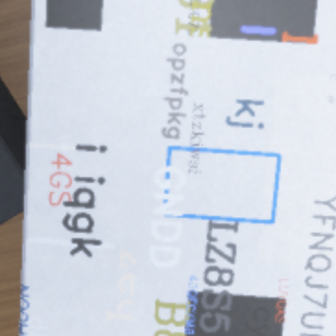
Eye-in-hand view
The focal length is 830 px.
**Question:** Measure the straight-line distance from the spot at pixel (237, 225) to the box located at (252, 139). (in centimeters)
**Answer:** It comes to 1.7 centimeters.

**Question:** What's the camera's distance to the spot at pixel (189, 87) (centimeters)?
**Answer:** 15.1 centimeters.

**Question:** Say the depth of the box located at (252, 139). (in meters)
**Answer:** About 0.153 meters from the camera.

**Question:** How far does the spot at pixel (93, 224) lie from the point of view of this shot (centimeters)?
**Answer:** Looks like 15.7 centimeters.

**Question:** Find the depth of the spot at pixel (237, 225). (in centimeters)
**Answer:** The spot at pixel (237, 225) sits about 15.7 centimeters away.

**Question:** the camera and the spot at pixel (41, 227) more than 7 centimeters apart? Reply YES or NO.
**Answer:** YES

